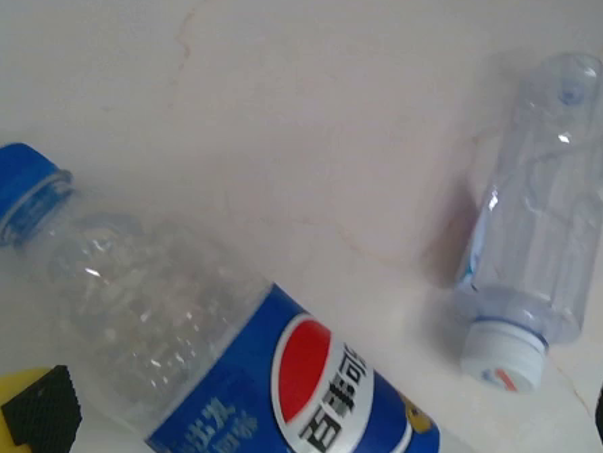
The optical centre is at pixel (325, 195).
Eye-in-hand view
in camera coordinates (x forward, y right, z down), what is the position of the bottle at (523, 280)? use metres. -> 0.221, 0.083, 0.035
